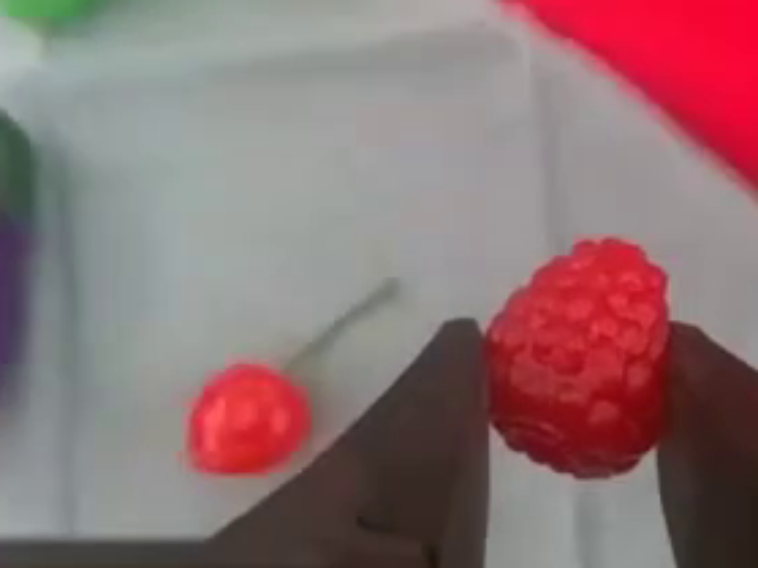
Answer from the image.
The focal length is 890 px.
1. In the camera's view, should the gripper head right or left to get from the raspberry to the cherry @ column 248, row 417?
left
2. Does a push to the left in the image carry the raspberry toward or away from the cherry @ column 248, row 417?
toward
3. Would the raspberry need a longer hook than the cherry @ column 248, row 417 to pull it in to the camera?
no
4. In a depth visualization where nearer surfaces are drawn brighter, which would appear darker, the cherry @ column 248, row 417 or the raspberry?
the cherry
